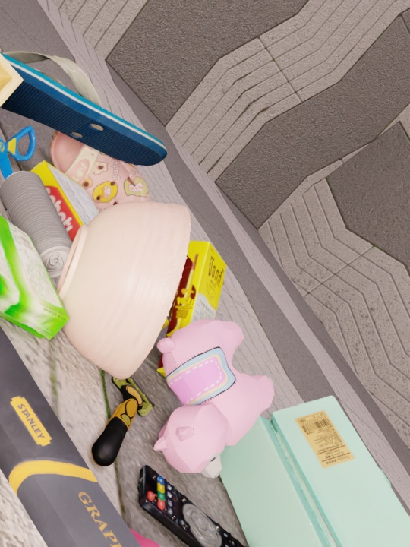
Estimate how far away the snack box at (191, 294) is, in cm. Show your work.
Edges: (197, 240), (170, 336)
Real size ≈ 10.6 cm
Size in the image = √((197 − 170)² + (336 − 240)²) = 100 px
Focal length ≈ 700 px
Distance = focal length × real size / size in the image = 700 × 10.6 / 100 = 74.2 cm
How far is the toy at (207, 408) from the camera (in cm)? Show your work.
Edges: (214, 319), (214, 477)
Real size ≈ 14.1 cm
Size in the image = 477 − 319 = 158 px
Distance = focal length × real size / size in the image = 700 × 14.1 / 158 = 62.5 cm
